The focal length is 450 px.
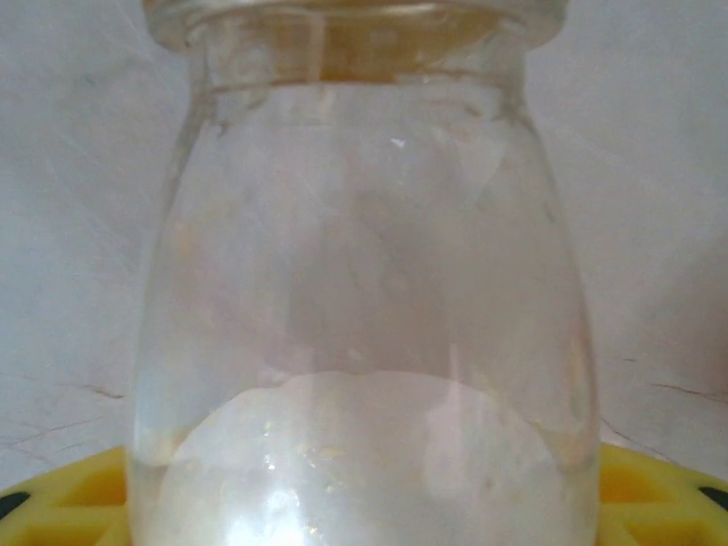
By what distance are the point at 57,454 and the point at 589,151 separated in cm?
16.5

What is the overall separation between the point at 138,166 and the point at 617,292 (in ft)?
0.388

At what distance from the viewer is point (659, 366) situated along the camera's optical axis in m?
0.109

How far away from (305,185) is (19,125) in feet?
0.230

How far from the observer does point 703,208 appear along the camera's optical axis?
0.099m

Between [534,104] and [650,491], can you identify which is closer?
[650,491]

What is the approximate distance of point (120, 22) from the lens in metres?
0.099

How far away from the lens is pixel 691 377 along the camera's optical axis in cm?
10.9

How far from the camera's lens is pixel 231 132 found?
0.353ft

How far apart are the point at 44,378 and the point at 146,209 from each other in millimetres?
60

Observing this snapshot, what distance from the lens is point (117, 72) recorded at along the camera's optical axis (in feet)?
0.334

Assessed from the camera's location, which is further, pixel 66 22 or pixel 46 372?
pixel 46 372

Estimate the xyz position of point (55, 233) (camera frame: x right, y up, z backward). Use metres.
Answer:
(-0.077, 0.010, -0.113)

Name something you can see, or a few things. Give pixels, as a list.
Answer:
- small clear bottle (364, 284)

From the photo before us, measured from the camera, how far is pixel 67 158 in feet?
0.354

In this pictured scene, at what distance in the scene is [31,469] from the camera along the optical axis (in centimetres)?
13.4

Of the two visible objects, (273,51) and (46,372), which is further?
(46,372)

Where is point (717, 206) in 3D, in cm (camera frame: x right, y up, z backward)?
(8.0, 1.5, -9.8)
